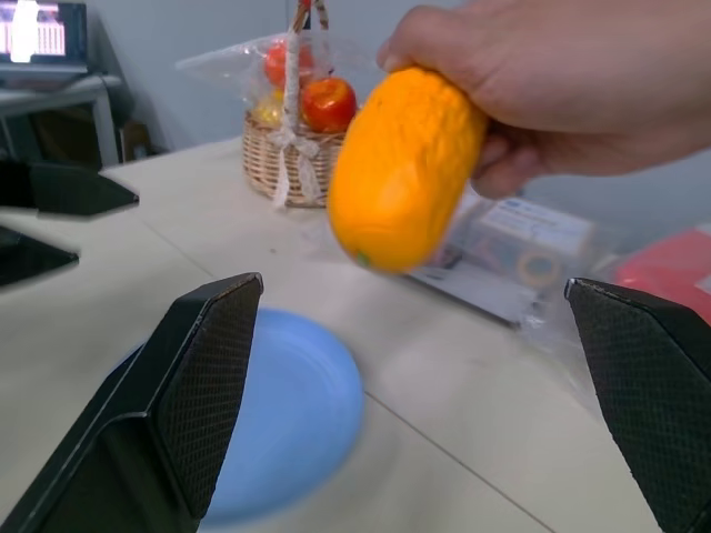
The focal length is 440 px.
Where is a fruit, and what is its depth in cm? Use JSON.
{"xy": [399, 166], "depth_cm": 14.1}
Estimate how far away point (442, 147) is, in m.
0.15
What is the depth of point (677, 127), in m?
0.14
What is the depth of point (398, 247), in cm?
14.3
